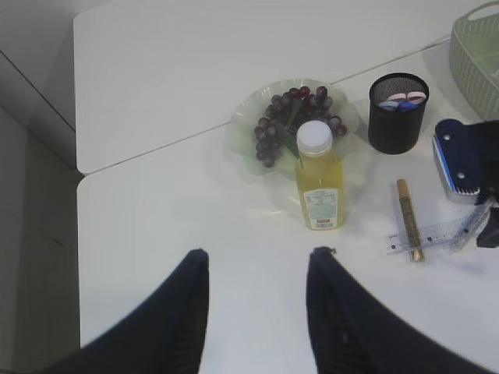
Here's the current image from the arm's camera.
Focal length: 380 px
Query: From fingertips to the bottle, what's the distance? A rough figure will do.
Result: Something like 36cm.
